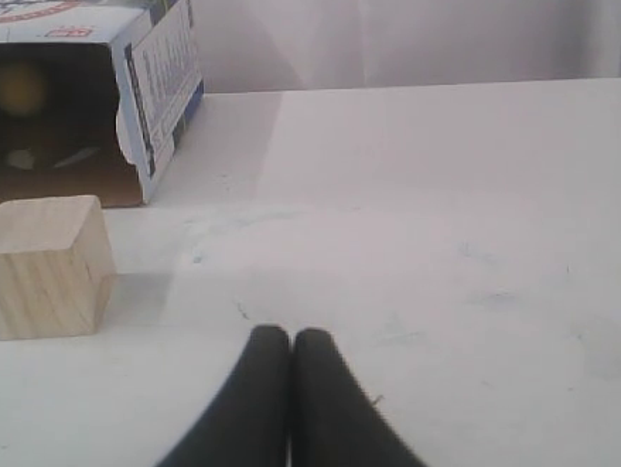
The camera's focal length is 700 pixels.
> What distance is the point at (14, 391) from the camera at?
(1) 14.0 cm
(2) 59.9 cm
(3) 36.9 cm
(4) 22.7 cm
(3)
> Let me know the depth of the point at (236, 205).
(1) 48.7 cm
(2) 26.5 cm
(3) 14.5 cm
(1)
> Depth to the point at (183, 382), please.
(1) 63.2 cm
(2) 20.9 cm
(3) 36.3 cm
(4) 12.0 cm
(3)
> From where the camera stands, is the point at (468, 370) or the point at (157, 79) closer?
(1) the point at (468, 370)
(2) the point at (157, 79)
(1)
